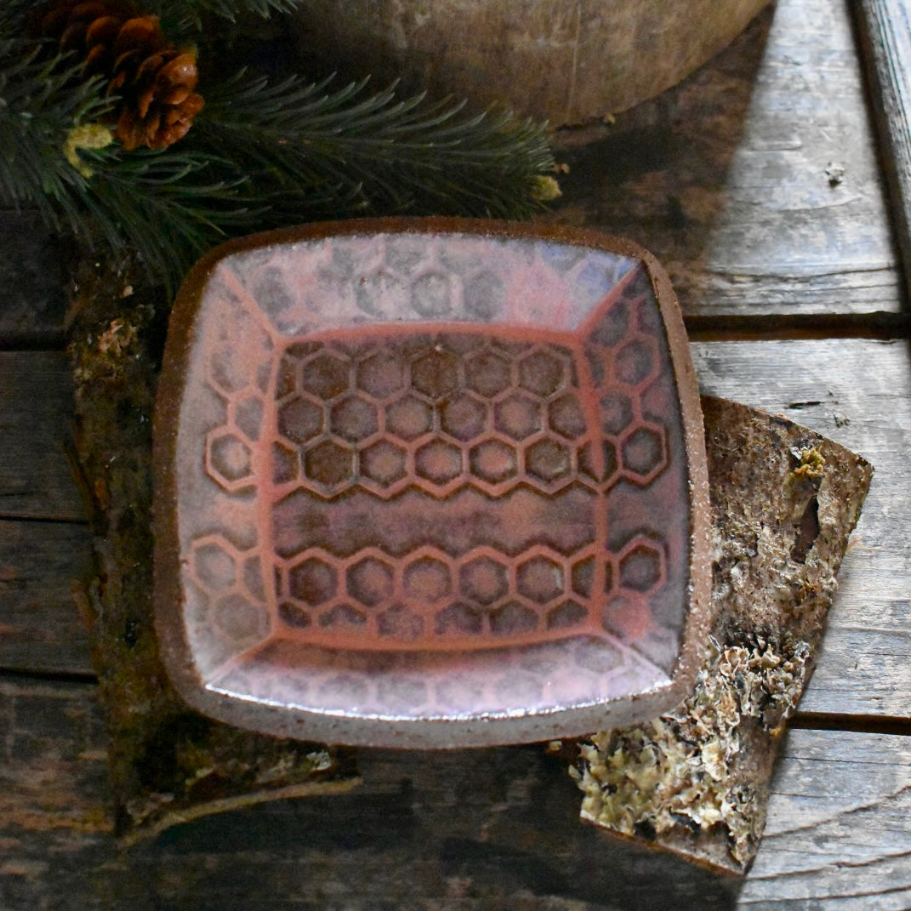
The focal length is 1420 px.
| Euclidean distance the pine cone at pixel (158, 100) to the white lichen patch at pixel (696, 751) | 172 millimetres |
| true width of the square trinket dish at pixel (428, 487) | 111 millimetres |
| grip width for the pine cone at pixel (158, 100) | 20 millimetres |
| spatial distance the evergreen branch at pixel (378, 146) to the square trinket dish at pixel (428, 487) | 74 millimetres |
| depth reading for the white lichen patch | 303 millimetres |
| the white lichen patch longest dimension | 58 millimetres |
